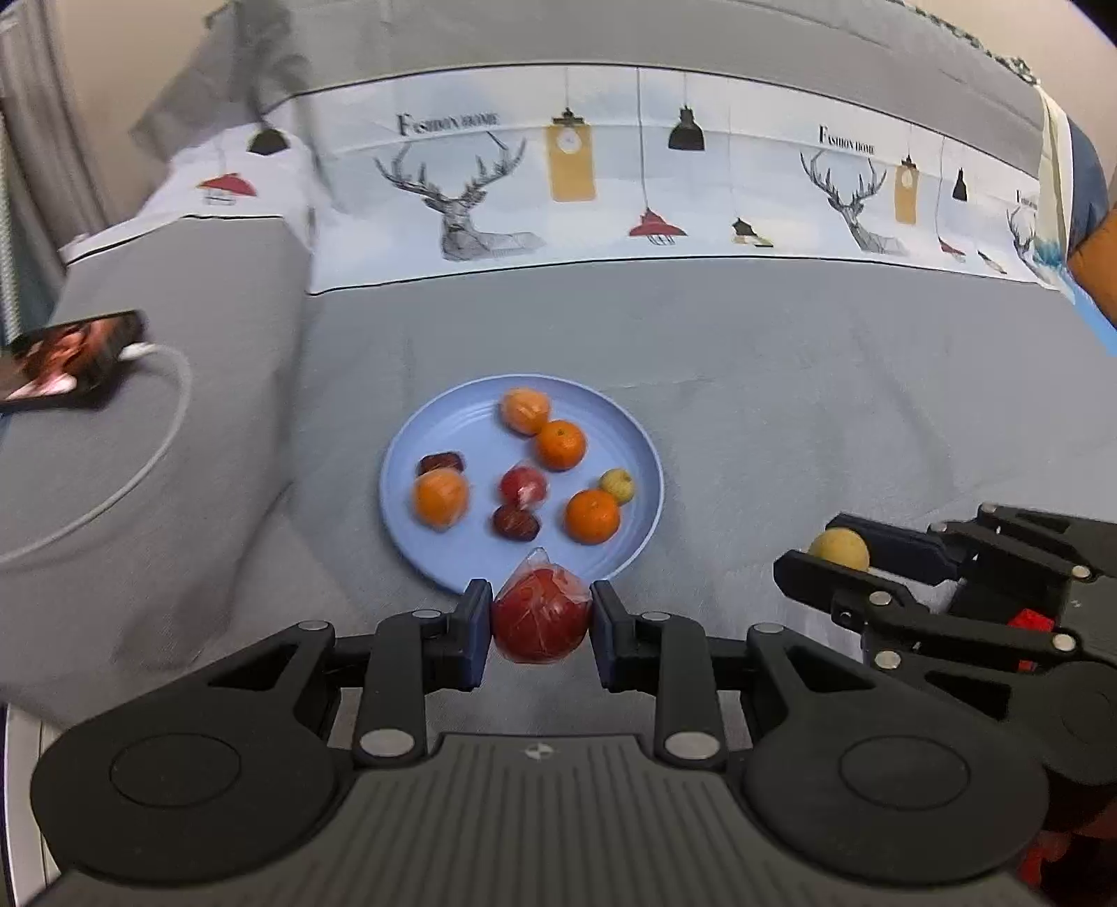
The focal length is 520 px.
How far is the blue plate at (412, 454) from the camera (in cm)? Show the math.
Real span ≈ 19.8 cm
Edges: (378, 492), (661, 469)
Apparent span = √((661 - 378)² + (492 - 469)²) = 284 px
Depth = focal length × real span / apparent span = 520 × 19.8 / 284 = 36.3 cm
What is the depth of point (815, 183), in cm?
63.3
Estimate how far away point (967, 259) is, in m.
0.66
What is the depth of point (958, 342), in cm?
51.2
